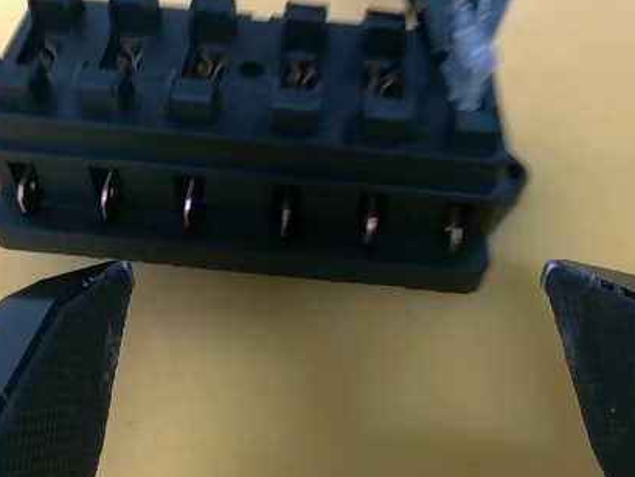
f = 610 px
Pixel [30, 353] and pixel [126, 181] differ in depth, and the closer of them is pixel [30, 353].
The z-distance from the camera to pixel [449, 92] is 104 mm.
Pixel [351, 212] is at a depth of 106 mm.
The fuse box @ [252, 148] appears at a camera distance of 99 mm.
